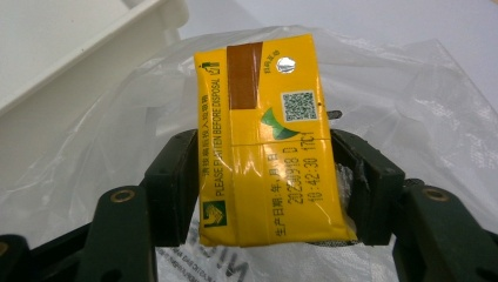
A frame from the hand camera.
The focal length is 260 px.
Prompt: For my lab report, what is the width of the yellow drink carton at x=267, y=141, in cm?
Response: ~3.8 cm

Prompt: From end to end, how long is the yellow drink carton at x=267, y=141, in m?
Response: ~0.062 m

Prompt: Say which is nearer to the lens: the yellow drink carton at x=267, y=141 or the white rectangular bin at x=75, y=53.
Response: The yellow drink carton

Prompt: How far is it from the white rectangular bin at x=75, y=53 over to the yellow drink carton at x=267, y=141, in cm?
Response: ~11.4 cm

